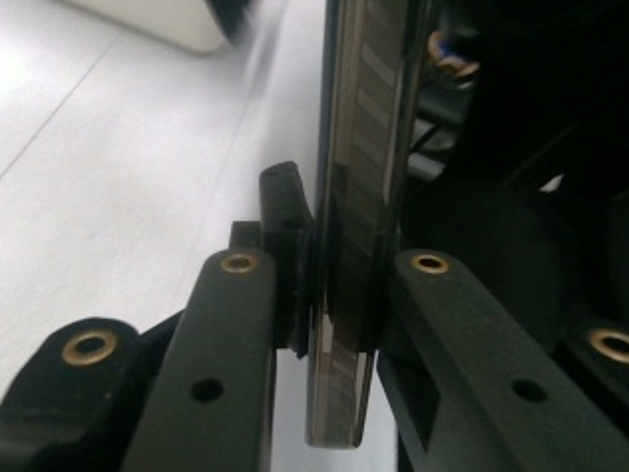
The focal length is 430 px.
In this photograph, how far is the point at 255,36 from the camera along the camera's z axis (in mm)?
325

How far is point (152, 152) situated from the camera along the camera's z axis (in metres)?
0.225

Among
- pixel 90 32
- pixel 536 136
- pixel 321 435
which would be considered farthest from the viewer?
pixel 536 136

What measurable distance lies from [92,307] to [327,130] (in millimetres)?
140

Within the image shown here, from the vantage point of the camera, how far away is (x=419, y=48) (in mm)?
69

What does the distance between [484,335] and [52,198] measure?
7.60 inches

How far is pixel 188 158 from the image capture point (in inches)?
9.16

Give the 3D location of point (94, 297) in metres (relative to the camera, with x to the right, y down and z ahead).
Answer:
(-0.091, 0.025, 0.171)

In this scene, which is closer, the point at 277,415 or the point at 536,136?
the point at 277,415

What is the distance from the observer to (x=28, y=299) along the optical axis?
16.1 centimetres

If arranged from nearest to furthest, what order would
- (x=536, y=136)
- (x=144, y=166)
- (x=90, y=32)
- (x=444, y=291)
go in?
(x=444, y=291) → (x=144, y=166) → (x=90, y=32) → (x=536, y=136)

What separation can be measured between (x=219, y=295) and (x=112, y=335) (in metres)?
0.018

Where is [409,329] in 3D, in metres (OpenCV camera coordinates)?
(0.016, 0.016, 0.075)

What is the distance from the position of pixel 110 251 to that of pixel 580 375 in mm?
177

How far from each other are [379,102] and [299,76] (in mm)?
265

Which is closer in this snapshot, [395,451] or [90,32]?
[395,451]

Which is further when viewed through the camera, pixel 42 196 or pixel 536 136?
pixel 536 136

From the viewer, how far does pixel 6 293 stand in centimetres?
15.9

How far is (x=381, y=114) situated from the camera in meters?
0.073

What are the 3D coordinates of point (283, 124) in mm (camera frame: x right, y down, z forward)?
(-21, -72, 279)

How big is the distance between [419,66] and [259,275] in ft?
0.144

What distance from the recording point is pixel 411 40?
6.8cm

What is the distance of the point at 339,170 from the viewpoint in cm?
7.7
